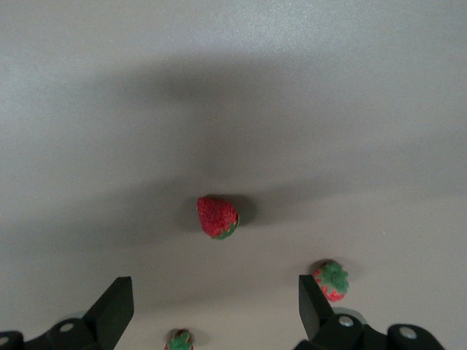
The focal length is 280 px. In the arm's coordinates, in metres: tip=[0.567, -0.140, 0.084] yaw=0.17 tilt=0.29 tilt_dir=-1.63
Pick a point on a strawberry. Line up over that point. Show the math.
Strawberry: pixel (217, 214)
Where the gripper would land: (227, 212)
Gap right in the image ≈ -0.007 m
Gap up in the image ≈ -0.002 m
Image right, in the arm's axes = (cos(yaw), sin(yaw)) = (cos(0.17), sin(0.17)) = (0.986, 0.169)
Image up, in the arm's axes = (-sin(yaw), cos(yaw)) = (-0.169, 0.986)
Move = gap right × image right + gap up × image up = -0.007 × (0.986, 0.169) + (-0.002) × (-0.169, 0.986) = (-0.007, -0.003) m
Target = tip + move = (0.567, -0.140) + (-0.007, -0.003) = (0.560, -0.143) m
Distance to move = √((-0.007)² + (-0.003)²) = 0.008 m
Lined up to begin with (within 0.02 m)? 0.008 < 0.02, so yes
